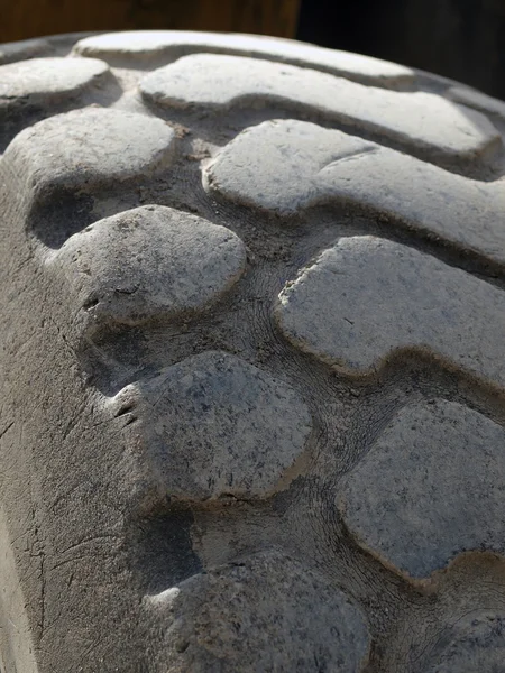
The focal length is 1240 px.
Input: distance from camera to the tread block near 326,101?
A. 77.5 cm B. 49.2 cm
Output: A
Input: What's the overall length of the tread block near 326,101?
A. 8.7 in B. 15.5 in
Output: A
